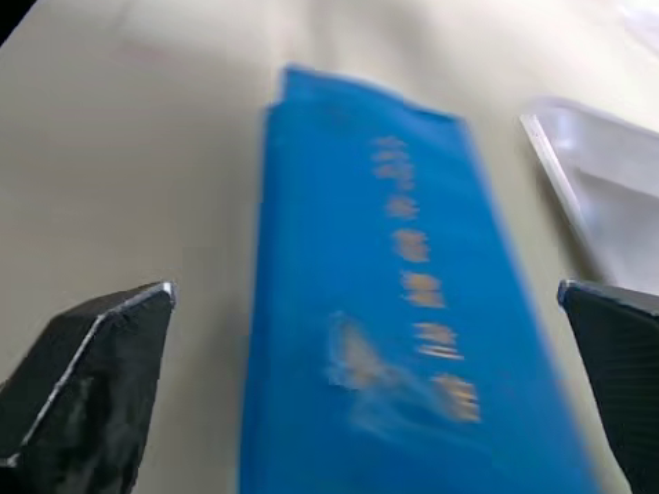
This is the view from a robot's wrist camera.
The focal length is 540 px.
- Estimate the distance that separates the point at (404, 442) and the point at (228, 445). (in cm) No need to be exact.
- 4 cm
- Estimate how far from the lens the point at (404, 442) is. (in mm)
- 110 mm
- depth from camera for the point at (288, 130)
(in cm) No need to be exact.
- 19 cm
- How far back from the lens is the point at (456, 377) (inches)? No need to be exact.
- 5 in
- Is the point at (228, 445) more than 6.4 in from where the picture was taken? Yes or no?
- no
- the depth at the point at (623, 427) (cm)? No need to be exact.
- 8 cm
